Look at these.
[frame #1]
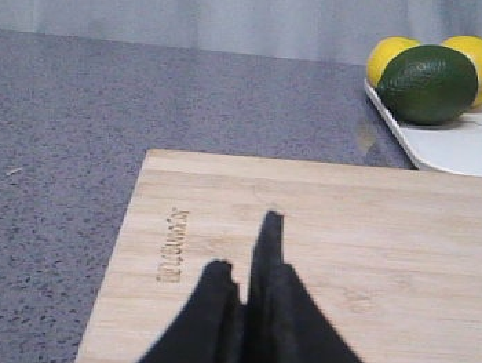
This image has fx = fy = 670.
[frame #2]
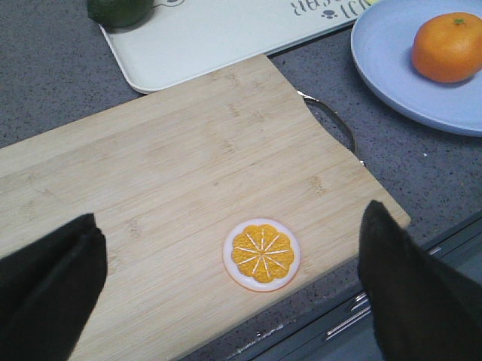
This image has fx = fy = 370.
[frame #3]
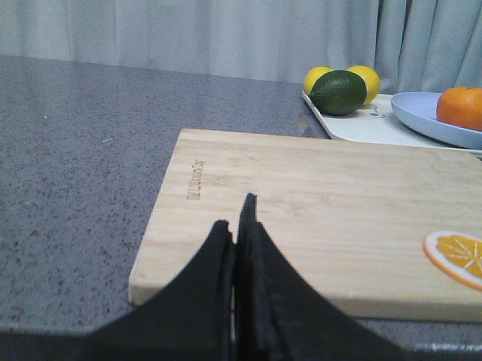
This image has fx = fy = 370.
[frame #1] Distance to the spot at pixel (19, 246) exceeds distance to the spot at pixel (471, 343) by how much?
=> Roughly 69 mm.
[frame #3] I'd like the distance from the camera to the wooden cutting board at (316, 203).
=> Roughly 283 mm.
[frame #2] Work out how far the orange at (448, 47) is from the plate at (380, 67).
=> Roughly 72 mm.
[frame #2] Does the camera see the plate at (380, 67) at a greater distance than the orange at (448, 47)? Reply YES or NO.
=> YES.
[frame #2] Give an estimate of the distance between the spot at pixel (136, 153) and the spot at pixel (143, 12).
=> Roughly 216 mm.
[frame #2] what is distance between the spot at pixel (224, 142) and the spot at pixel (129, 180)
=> Roughly 92 mm.
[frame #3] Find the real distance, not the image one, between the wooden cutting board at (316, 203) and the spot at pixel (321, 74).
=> Roughly 364 mm.
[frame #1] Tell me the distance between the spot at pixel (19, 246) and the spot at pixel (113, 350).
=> Roughly 114 mm.
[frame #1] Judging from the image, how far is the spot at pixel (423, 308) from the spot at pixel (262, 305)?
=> Roughly 187 mm.
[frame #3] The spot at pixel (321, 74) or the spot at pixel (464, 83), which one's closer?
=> The spot at pixel (321, 74).
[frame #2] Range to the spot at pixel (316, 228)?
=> Roughly 292 mm.
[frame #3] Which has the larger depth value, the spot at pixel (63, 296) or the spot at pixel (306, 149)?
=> The spot at pixel (306, 149).
